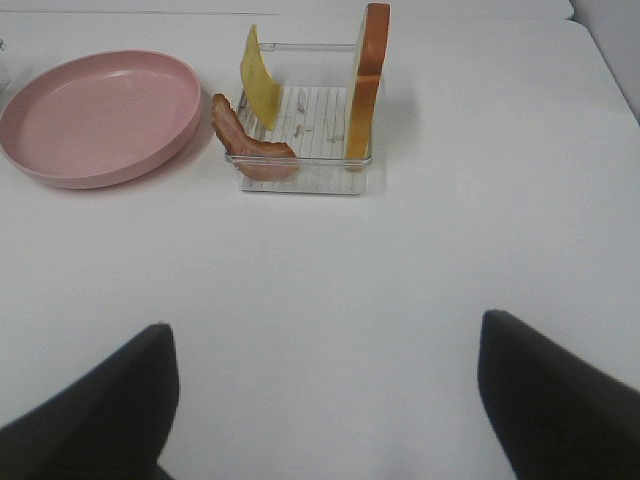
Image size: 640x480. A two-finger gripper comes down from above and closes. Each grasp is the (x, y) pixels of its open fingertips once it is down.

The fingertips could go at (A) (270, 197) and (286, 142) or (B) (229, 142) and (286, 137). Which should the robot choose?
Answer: A

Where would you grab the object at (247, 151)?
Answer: [[289, 193], [301, 152]]

